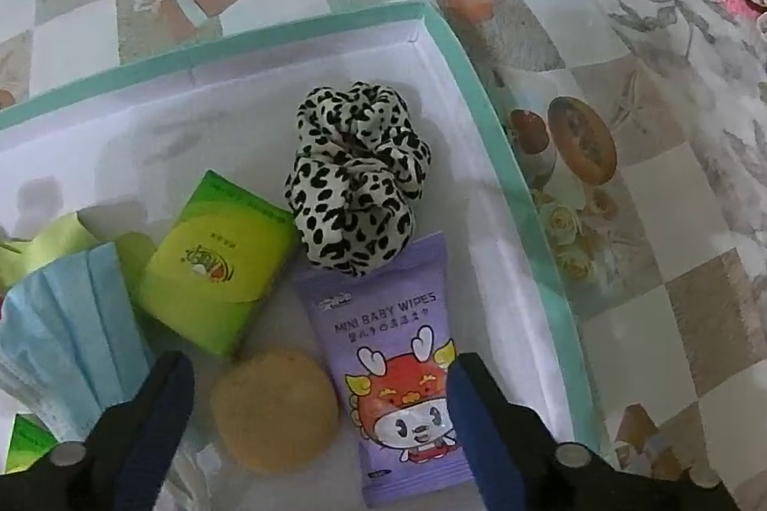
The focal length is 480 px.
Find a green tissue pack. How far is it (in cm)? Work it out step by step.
Pixel: (217, 264)
Endpoints: (175, 330), (258, 197)
Apparent size = √((258 - 175)² + (330 - 197)²) = 157 px
Actual size ≈ 6.2 cm
Distance = focal length · actual size / apparent size = 480 · 6.2 / 157 = 19.0 cm
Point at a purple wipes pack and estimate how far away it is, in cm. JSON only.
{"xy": [383, 328], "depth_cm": 18.2}
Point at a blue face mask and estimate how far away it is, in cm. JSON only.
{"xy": [68, 352], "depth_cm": 16.3}
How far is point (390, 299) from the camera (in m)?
0.184
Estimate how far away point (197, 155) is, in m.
0.228
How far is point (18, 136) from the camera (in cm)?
22.9
